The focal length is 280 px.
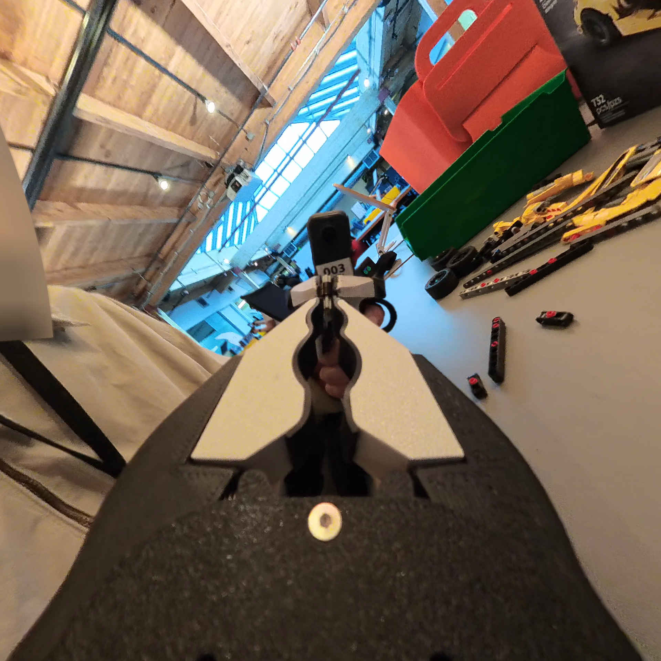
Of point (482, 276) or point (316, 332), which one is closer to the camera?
point (316, 332)

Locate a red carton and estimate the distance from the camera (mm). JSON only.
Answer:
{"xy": [464, 89], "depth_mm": 563}

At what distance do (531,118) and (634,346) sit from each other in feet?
1.35

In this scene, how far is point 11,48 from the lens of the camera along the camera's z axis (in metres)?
2.01

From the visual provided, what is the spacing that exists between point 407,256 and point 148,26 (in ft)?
12.06

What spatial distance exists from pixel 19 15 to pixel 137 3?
2.970 feet

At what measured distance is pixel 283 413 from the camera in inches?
2.93

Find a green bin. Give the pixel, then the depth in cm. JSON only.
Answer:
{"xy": [500, 186], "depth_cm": 43.9}

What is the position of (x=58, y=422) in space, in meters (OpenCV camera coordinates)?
(-0.230, 0.078, 0.235)

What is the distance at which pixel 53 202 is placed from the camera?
10.189ft

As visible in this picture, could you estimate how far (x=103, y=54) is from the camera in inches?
96.40

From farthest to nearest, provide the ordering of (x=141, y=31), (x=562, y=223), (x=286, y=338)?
(x=141, y=31) → (x=562, y=223) → (x=286, y=338)

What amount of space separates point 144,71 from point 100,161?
1.09 m

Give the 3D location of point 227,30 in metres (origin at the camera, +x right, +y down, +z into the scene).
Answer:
(-1.183, -3.438, 3.181)

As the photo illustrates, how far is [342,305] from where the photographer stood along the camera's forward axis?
0.412ft

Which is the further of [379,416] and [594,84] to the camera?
[594,84]

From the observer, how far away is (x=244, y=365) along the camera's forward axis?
0.09 metres

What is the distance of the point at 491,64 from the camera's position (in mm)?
549

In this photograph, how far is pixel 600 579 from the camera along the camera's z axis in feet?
0.33
